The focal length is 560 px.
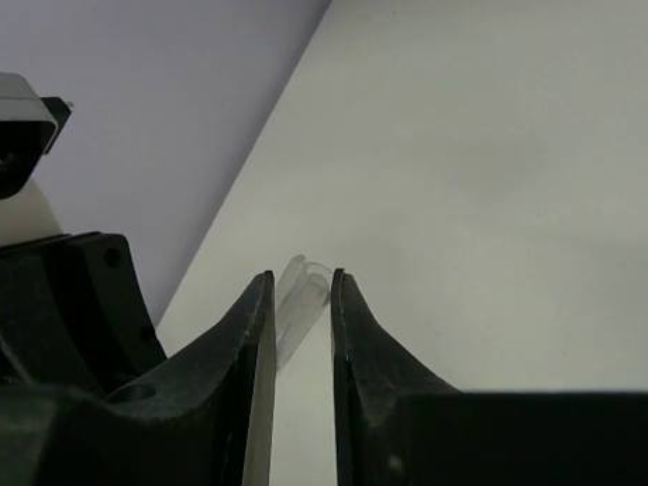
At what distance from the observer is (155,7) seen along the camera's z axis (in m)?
0.673

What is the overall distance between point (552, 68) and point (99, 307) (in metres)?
0.338

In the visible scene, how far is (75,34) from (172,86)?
0.125 meters

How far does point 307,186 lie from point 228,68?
10.29 inches

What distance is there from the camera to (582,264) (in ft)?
0.998

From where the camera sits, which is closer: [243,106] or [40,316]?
[40,316]

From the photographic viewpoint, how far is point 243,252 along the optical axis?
621 mm

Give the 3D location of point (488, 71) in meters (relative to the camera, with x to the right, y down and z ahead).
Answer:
(0.131, -0.137, 0.436)

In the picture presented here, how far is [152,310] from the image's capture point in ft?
2.410

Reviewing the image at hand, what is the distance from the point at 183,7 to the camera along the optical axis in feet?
2.266

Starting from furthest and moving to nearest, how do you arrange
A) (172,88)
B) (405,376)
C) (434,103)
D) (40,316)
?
(172,88) > (434,103) > (40,316) > (405,376)

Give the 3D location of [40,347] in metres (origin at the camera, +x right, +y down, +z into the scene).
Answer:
(-0.088, 0.032, 0.173)

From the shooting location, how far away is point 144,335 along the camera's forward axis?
0.672ft

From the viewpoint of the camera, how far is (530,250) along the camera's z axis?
334 millimetres

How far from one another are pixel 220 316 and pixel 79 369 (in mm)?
423

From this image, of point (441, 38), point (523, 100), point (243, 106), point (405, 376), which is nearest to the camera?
point (405, 376)

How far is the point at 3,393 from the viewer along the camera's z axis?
0.115 ft

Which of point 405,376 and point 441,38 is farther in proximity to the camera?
point 441,38

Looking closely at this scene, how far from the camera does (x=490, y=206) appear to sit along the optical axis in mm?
372

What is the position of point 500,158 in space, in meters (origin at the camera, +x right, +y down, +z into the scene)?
(0.123, -0.059, 0.384)

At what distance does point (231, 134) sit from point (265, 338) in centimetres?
67.6

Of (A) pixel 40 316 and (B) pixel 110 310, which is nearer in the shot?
(A) pixel 40 316

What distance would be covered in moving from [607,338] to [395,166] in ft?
0.792
